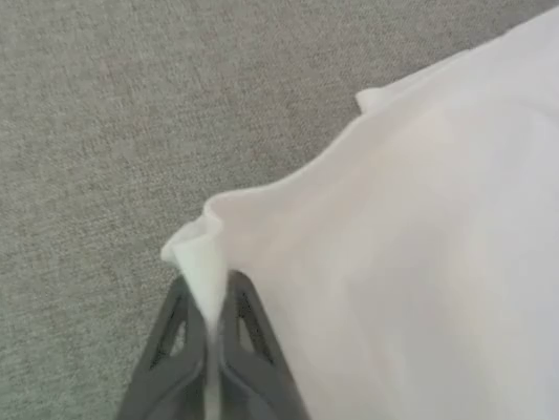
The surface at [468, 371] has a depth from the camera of fourteen centimetres.
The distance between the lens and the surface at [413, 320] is fifteen centimetres.
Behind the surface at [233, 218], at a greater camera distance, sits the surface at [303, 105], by three centimetres.
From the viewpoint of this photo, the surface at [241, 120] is sixteen centimetres away.
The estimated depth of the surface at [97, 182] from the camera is fifteen centimetres.
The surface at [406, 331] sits fifteen centimetres from the camera.
